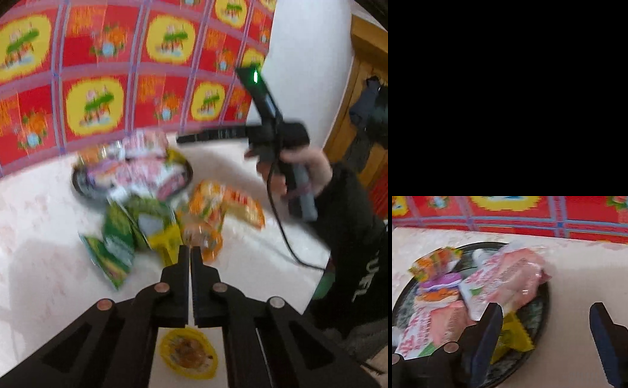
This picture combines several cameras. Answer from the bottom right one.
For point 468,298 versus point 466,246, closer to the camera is point 468,298.
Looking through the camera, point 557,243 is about 9.2 inches away.
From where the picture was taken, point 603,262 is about 7.6 inches away.
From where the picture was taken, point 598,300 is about 6.7 inches away.
